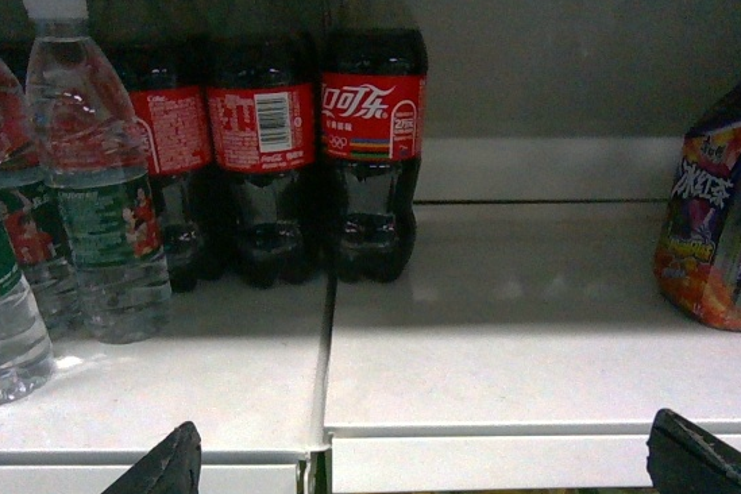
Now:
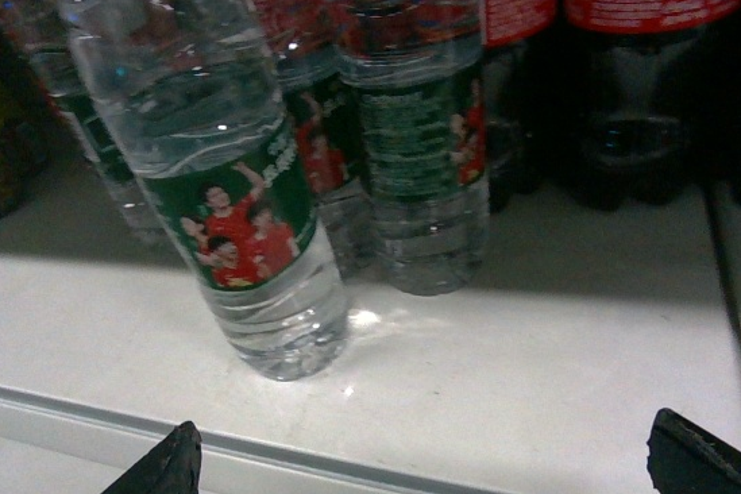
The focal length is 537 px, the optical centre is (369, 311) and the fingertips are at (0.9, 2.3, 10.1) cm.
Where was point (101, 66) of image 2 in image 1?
out of view
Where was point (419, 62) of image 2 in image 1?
[97, 173]
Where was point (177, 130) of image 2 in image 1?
out of view
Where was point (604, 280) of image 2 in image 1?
[250, 327]
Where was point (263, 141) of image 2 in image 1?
out of view
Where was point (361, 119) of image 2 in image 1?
[59, 209]
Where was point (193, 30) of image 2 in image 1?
out of view
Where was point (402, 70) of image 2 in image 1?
[85, 177]
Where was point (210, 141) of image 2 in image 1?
out of view
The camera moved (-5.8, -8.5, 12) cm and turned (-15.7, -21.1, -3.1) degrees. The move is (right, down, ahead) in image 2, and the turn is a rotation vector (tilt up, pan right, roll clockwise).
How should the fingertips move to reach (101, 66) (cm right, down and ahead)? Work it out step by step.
In image 1: out of view, so can't triangulate
Depth by eye ≈ 16.1 cm
Right of the camera ≈ -8.1 cm
Down from the camera ≈ -7.5 cm
Offset = (right, down, depth) - fingertips = (-8.1, -7.5, 16.1) - (0.9, 2.3, 10.1) = (-9.0, -9.8, 6.0) cm
Would closing now pinch that exact spot? no
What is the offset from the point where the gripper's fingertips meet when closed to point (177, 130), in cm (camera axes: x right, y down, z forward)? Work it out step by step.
In image 1: out of view, so can't triangulate
Depth by eye ≈ 16.8 cm
Right of the camera = (x - centre x) * depth / focal length = (177 - 369) * 16.8 / 537 = -6.0 cm
Down from the camera = (y - centre y) * depth / focal length = (130 - 311) * 16.8 / 537 = -5.7 cm
Offset = (right, down, depth) - fingertips = (-6.0, -5.7, 16.8) - (0.9, 2.3, 10.1) = (-6.9, -8.0, 6.7) cm
Would closing now pinch that exact spot? no
